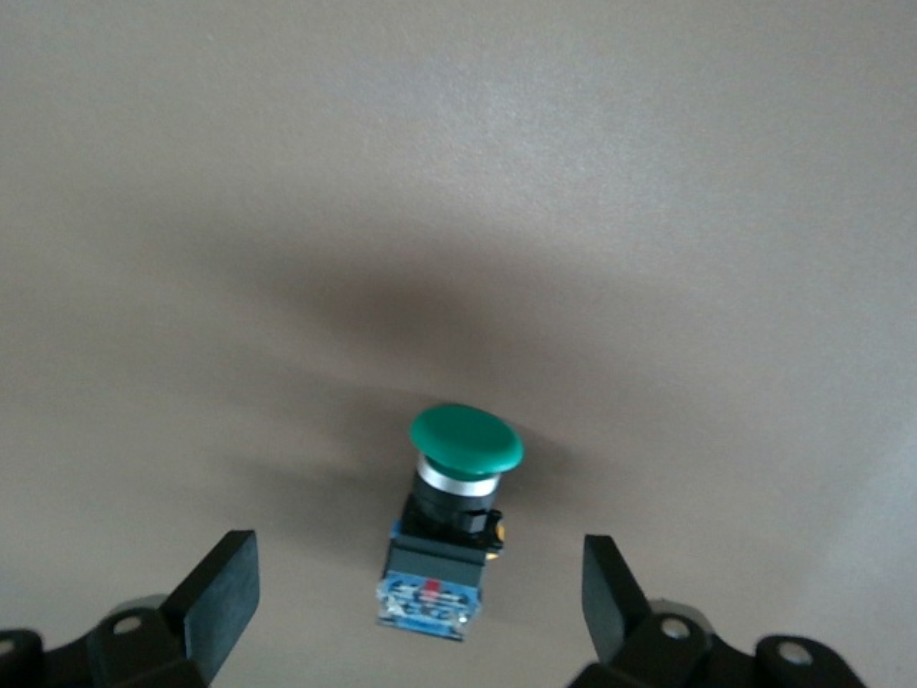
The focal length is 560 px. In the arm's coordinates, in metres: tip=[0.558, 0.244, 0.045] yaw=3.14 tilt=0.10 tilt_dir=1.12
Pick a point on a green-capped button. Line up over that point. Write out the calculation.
Green-capped button: at (454, 531)
Spot straight below the gripper: (432, 509)
Gap right in the picture ≈ 0.007 m
Gap up in the picture ≈ -0.008 m
Picture right, in the arm's axes = (cos(yaw), sin(yaw)) = (cos(3.14), sin(3.14)) = (-1.000, 0.002)
Picture up, in the arm's axes = (-sin(yaw), cos(yaw)) = (-0.002, -1.000)
Move = gap right · picture right + gap up · picture up = 0.007 · (-1.000, 0.002) + (-0.008) · (-0.002, -1.000) = (-0.007, 0.008) m
Goal = tip + move = (0.558, 0.244) + (-0.007, 0.008) = (0.551, 0.252) m
Length of the move = √((-0.007)² + 0.008²) = 0.011 m
Lined up before moving (within 0.02 m)? 0.011 < 0.02, so yes
